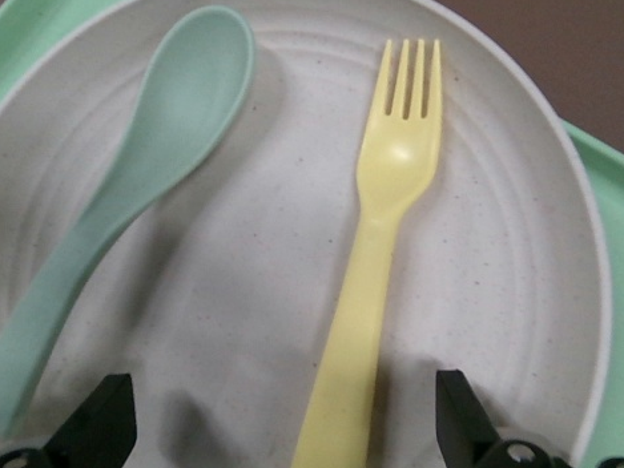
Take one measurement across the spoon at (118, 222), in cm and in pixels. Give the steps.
Real size ≈ 14.2 cm
Edge pixels: (1, 433), (235, 13)
Apparent size = sqrt((235 - 1)^2 + (433 - 13)^2) = 481 px
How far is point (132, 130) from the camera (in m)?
0.170
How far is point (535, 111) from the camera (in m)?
0.145
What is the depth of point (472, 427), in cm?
12.2
